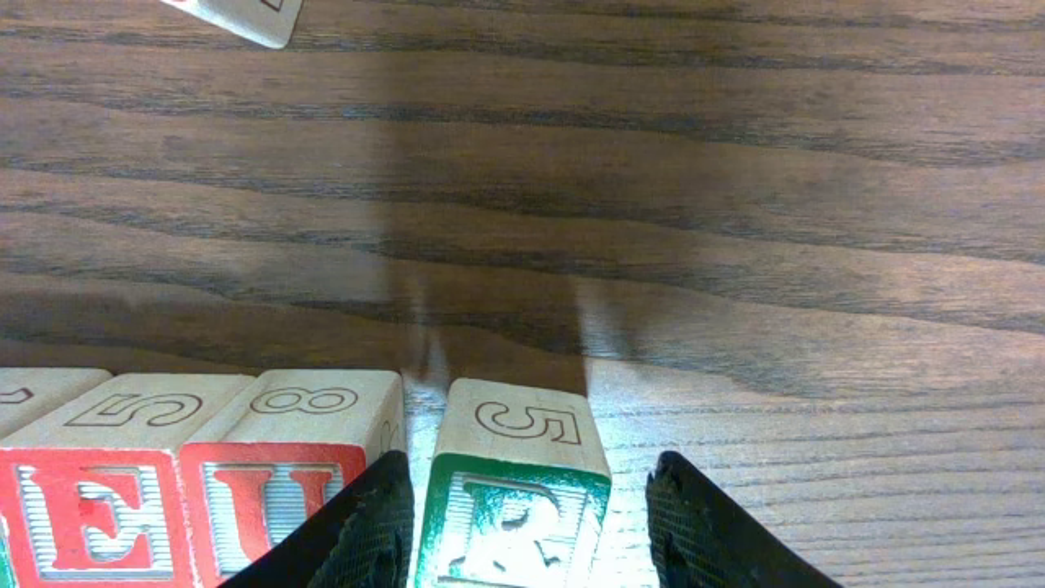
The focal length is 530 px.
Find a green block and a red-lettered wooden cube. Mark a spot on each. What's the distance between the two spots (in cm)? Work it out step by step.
Green block: at (513, 513), depth ≈ 8.8 cm
Red-lettered wooden cube: at (296, 438), depth ≈ 8.6 cm
Difference across the image ≈ 3.8 cm
Depth difference = 8.8 - 8.6 = 0.2 cm
Straight-line distance = sqrt(difference across the image^2 + depth difference^2) = sqrt(3.8^2 + 0.2^2) = 3.8 cm
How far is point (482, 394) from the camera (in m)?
0.108
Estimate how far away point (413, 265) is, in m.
0.108
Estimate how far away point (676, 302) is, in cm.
11.1
